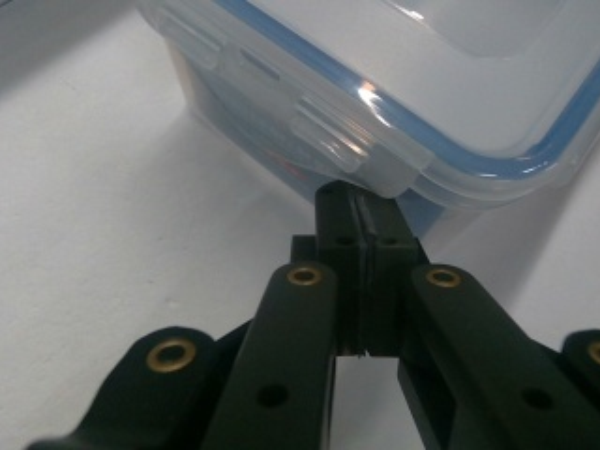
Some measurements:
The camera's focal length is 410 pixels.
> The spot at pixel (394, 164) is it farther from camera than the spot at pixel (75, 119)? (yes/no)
No.
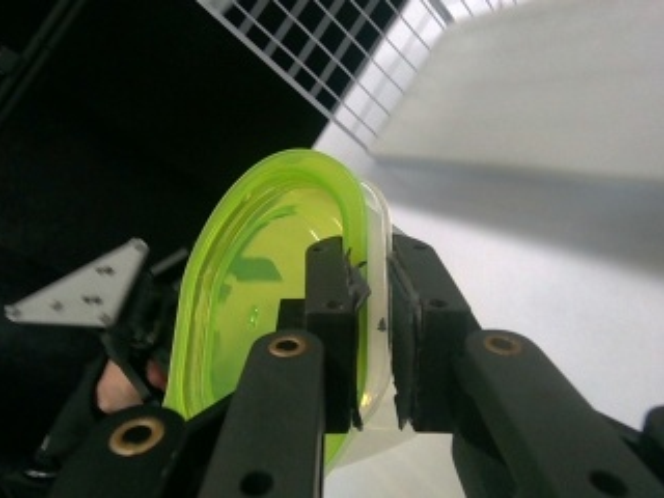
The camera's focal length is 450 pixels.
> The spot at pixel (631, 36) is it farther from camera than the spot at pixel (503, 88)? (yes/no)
No.
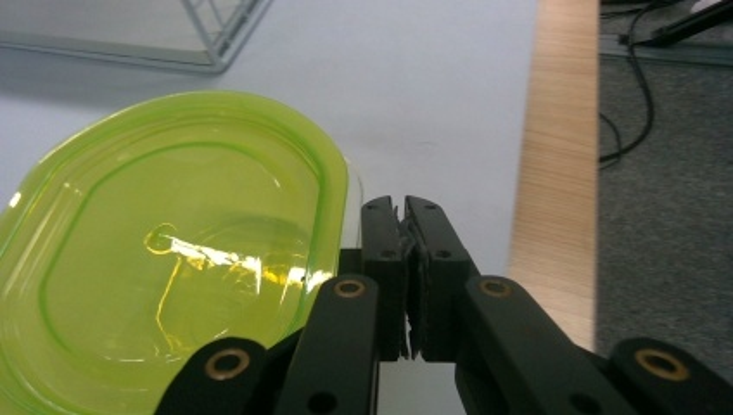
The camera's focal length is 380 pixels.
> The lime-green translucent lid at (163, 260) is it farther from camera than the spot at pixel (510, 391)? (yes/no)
Yes.
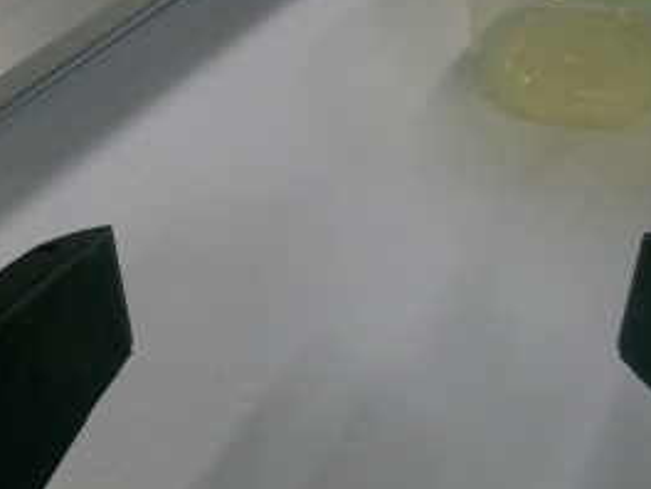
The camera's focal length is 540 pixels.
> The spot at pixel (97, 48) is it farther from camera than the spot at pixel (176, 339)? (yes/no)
Yes.
